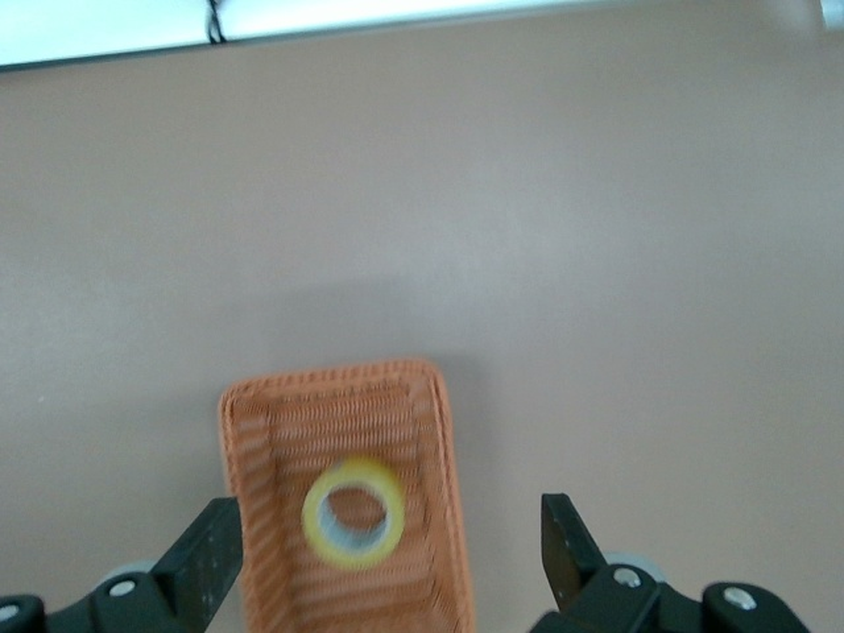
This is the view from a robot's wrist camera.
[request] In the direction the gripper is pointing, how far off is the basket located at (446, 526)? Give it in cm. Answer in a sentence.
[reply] To be level with the basket located at (446, 526), the gripper must still advance 36.9 centimetres.
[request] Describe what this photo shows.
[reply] A woven orange basket sits on a plain greyish-beige surface, with a roll of yellow tape inside it. Two black gripper fingers reach in from the bottom corners. A bright strip with a dark cord or similar thin object crossing it runs along the top left.
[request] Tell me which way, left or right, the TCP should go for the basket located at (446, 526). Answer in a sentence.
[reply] The side of the gripper that the basket located at (446, 526) is on is the right.
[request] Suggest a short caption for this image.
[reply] Tape roll in a woven basket
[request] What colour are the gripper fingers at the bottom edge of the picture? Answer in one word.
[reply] Black
